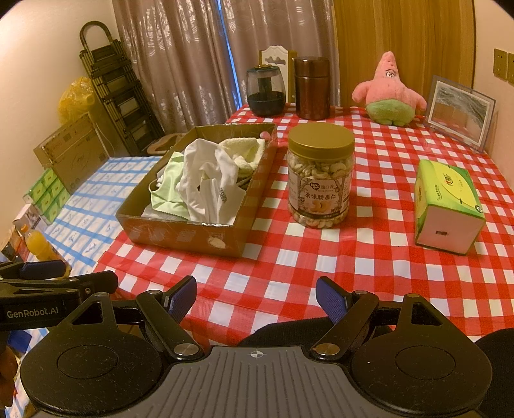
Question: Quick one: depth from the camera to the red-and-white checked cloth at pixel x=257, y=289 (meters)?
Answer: 0.299 m

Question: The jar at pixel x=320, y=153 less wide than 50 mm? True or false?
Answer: false

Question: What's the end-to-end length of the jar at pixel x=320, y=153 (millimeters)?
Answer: 159 mm

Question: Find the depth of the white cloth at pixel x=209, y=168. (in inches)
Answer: 14.5 in

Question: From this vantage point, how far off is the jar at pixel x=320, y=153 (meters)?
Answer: 0.281 m

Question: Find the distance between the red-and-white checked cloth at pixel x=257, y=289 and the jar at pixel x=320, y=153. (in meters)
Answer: 0.188 m

